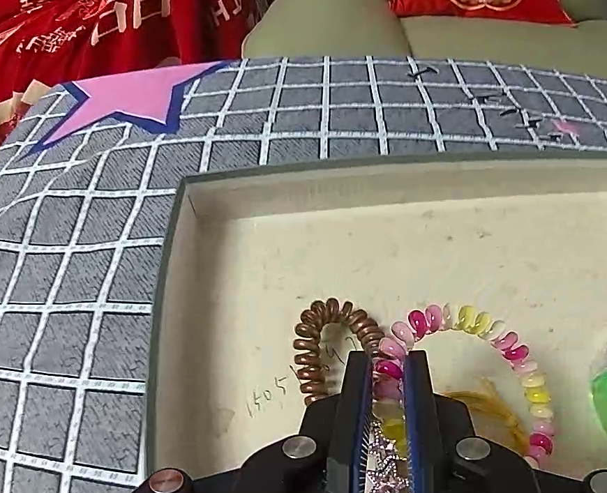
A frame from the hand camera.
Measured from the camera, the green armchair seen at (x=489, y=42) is 63.5 cm away.
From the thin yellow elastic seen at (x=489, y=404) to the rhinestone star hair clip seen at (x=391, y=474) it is 4.9 cm.
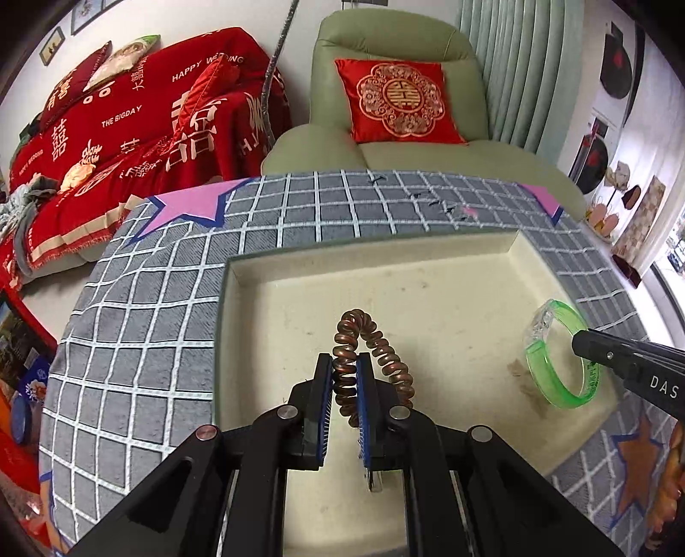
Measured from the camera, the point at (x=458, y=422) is 14.4 cm away.
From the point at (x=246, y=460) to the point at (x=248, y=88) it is 111.3 cm.
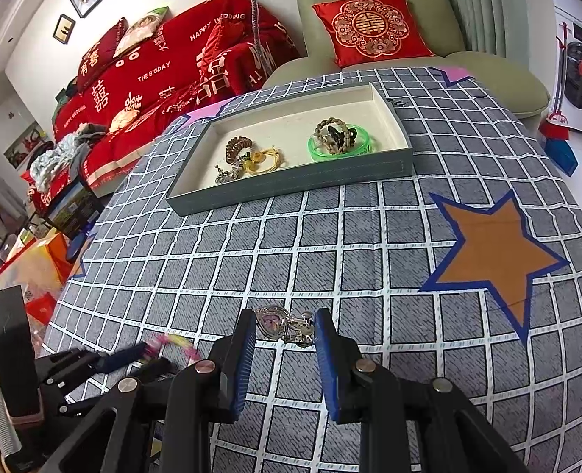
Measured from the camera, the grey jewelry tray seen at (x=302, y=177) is 25.6 cm away.
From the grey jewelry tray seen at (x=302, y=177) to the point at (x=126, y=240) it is 27.0 cm.
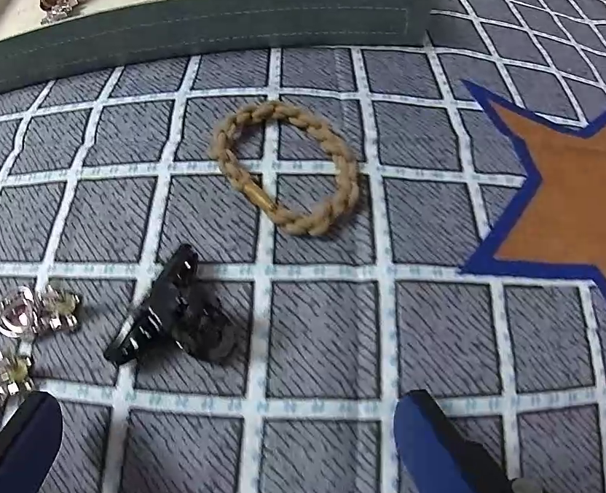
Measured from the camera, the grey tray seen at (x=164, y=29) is 18.2 cm away.
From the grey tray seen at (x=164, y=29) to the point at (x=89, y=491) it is 18.7 cm.
